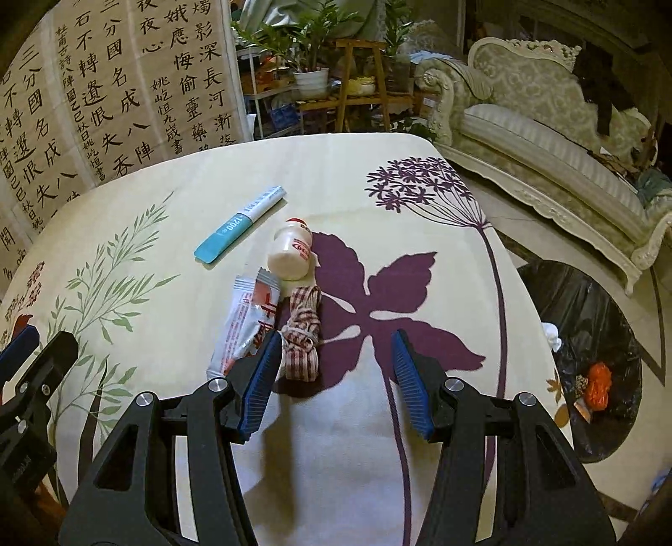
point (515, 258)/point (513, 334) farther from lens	point (515, 258)
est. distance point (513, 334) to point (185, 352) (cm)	20
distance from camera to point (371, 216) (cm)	20
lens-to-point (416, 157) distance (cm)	27
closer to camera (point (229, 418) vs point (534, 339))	point (229, 418)
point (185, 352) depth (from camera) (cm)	13
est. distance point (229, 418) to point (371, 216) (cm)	17
